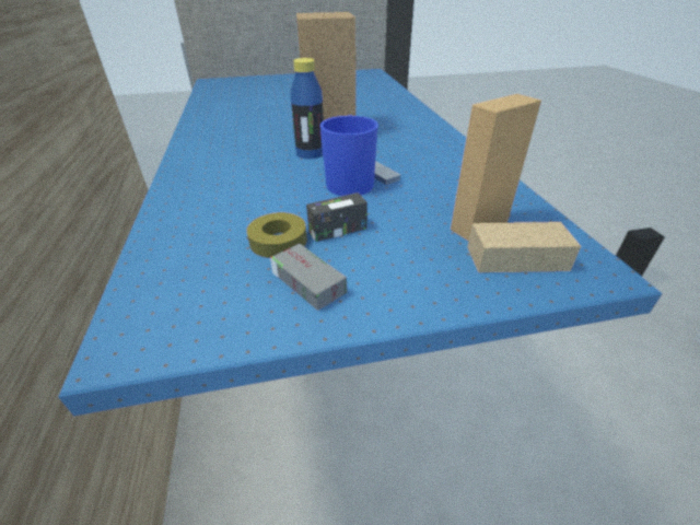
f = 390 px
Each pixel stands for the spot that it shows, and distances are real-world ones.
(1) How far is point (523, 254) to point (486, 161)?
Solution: 99 millimetres
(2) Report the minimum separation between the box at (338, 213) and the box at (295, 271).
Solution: 34 millimetres
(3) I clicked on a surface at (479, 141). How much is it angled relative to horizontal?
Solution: 90°
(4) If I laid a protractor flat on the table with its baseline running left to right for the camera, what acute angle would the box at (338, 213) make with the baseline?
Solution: 24°
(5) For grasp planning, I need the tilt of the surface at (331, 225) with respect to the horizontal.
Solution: 90°
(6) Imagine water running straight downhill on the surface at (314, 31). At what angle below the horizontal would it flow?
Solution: 90°
